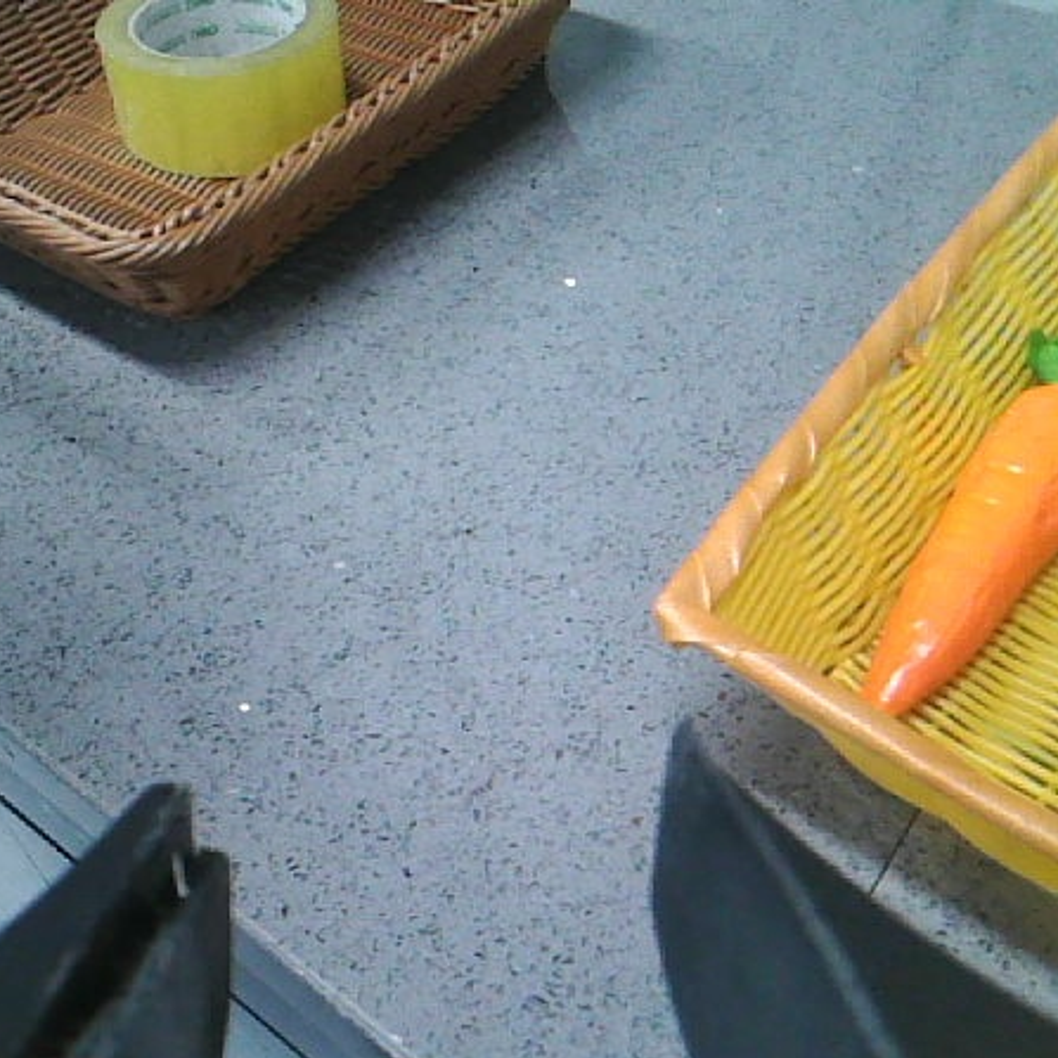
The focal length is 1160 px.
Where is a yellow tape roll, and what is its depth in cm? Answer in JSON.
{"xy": [218, 84], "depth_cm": 50.5}
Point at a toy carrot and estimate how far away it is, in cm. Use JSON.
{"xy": [1040, 472], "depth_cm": 35.4}
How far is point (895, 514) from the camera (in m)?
0.36
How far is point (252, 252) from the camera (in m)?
0.47
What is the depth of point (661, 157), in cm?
55.8
